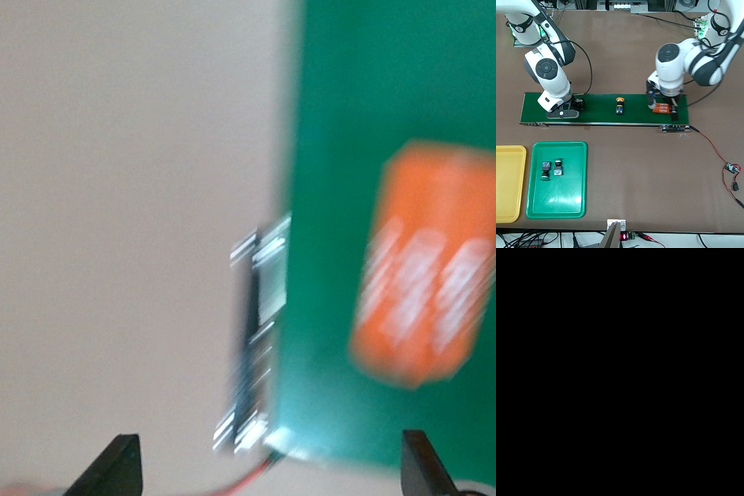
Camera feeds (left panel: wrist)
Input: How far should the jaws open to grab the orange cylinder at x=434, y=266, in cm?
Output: around 5.4 centimeters
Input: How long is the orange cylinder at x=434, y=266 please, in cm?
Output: around 11.2 centimeters
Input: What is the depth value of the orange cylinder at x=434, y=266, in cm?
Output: around 19.0 centimeters
